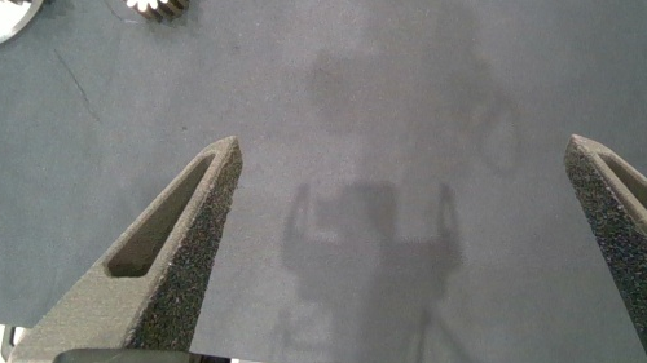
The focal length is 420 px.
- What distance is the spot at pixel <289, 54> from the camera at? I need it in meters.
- 0.313 m
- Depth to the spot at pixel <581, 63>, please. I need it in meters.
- 0.299 m
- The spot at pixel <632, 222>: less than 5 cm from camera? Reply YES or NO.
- NO
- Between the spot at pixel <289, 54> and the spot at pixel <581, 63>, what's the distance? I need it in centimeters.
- 22.3 cm
